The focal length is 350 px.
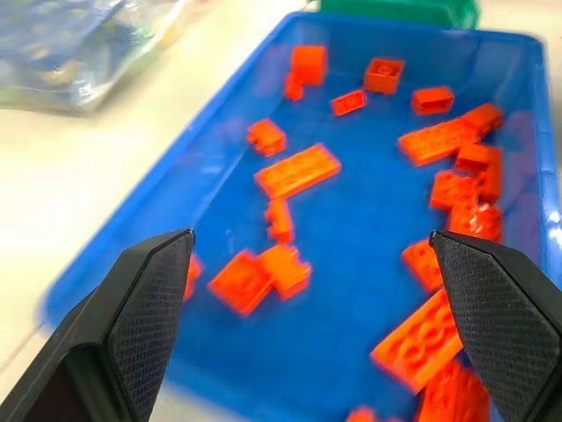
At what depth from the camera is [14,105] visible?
0.380 m

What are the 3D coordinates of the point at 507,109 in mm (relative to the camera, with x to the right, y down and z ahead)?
(189, -85, 286)

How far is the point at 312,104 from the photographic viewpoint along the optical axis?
13.45 inches

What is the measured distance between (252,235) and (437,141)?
0.169 metres

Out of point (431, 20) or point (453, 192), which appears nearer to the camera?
point (453, 192)

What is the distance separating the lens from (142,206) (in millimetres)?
203

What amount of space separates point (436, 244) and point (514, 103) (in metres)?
0.246

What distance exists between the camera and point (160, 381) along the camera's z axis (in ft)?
0.242

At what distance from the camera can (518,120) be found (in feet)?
0.839

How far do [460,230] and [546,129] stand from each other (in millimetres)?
86

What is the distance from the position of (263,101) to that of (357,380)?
0.793 ft

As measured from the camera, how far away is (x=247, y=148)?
30.5cm

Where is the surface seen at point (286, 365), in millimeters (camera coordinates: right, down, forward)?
(3, 89, 198)

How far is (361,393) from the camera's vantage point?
0.185 meters

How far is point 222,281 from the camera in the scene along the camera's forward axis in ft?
0.722

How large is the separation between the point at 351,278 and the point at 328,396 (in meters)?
0.072

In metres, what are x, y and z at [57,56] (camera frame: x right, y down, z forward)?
(-0.205, -0.142, 0.315)

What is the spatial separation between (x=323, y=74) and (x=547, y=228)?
257mm

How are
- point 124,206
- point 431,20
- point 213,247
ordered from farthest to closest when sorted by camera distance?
point 431,20
point 213,247
point 124,206

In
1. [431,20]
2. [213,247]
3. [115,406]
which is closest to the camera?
[115,406]

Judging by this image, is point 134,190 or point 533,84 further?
point 533,84

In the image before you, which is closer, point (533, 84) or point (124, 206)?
point (124, 206)

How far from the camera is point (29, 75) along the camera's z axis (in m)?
0.326
